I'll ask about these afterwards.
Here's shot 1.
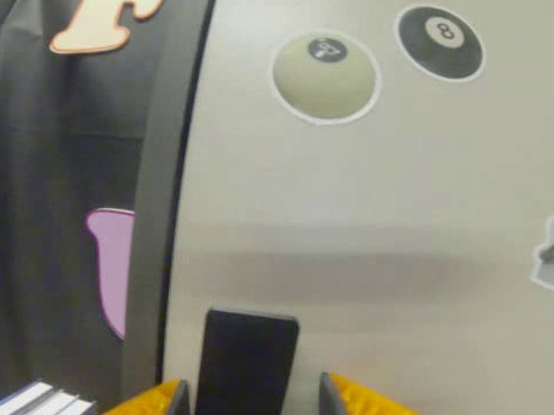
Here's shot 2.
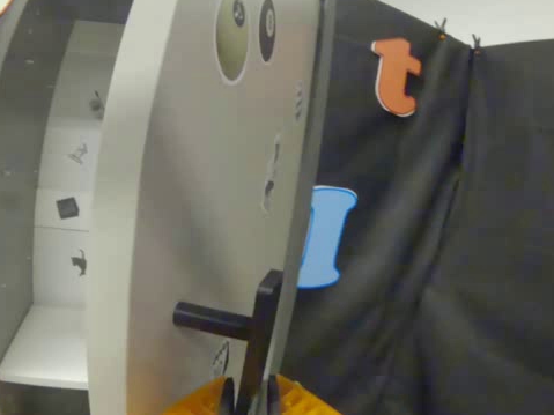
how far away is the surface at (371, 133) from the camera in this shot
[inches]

41.6

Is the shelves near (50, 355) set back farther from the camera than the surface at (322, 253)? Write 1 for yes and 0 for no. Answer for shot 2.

0

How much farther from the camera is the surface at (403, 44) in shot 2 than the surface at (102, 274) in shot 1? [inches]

17.7

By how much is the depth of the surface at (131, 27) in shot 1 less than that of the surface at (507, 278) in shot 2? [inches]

13.1

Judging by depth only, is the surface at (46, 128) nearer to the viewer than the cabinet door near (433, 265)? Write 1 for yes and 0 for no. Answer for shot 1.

0

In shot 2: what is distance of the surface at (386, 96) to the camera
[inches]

41.4

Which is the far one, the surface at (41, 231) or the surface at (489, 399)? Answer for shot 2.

surface at (489, 399)

